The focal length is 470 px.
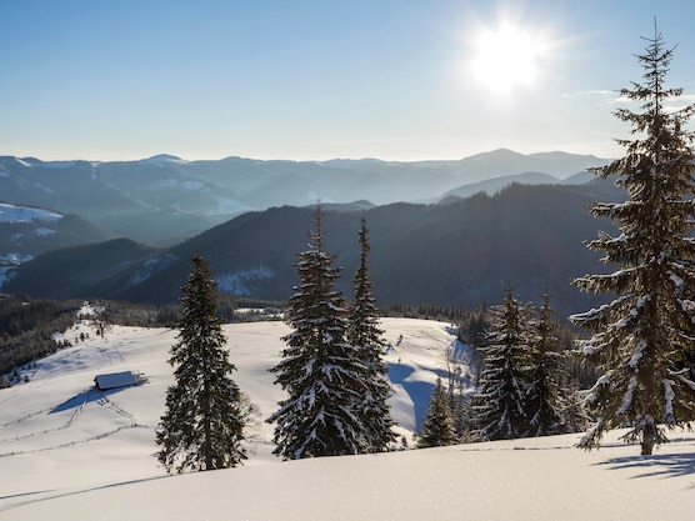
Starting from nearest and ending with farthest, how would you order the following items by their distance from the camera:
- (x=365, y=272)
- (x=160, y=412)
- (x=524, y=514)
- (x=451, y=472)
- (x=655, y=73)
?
(x=524, y=514), (x=451, y=472), (x=655, y=73), (x=365, y=272), (x=160, y=412)

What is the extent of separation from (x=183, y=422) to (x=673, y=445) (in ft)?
69.5

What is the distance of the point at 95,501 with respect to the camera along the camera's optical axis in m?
9.60

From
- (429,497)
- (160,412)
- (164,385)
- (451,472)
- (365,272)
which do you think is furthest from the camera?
(164,385)

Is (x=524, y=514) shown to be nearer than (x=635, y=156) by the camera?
Yes

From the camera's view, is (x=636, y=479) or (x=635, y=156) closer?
(x=636, y=479)

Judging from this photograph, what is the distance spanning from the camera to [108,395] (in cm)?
6342

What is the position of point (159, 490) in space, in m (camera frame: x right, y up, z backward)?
(-4.04, -4.93, -10.09)

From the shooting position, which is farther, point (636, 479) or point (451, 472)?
point (451, 472)

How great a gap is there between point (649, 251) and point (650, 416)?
4.14 m

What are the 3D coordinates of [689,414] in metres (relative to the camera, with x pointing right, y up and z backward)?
(8.58, -3.87, -12.02)

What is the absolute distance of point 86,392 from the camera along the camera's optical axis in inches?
2593

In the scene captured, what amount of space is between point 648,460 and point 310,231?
1505cm

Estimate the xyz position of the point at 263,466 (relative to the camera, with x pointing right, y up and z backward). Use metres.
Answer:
(-2.25, -5.47, -12.53)

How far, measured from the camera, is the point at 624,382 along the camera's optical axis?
41.4 feet

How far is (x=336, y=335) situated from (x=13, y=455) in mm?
33470

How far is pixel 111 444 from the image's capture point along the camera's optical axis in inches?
1762

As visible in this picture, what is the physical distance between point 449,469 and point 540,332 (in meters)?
20.5

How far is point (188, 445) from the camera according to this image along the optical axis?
2465cm

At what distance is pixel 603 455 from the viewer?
11782 millimetres

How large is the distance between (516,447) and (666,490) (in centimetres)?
691

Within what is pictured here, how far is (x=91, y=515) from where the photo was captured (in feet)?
27.7

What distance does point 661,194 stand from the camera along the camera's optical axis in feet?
39.9
